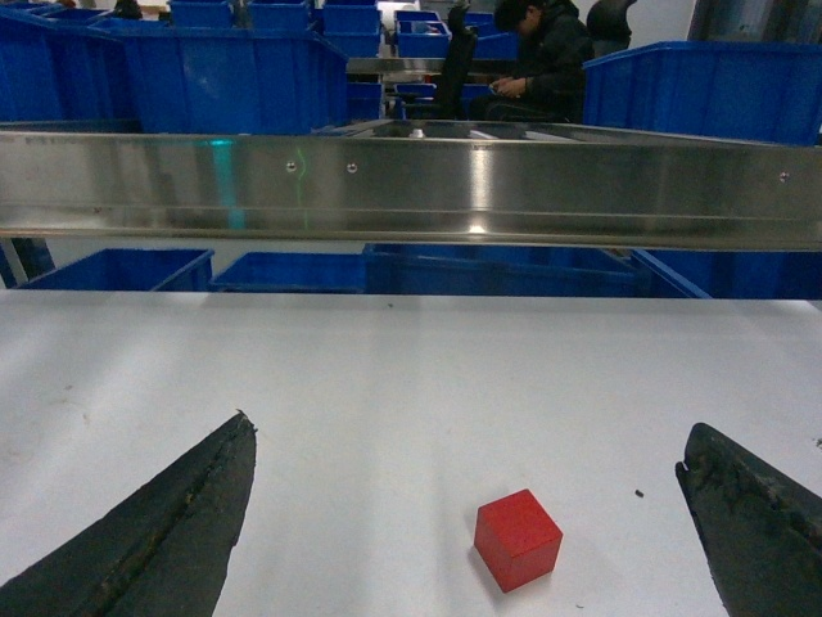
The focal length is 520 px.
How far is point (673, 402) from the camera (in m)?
0.438
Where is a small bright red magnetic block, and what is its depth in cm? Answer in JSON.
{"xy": [518, 539], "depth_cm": 27.7}
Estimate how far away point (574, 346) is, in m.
0.510
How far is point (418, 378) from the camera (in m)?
0.457
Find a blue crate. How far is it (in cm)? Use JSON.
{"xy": [660, 97], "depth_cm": 91.7}
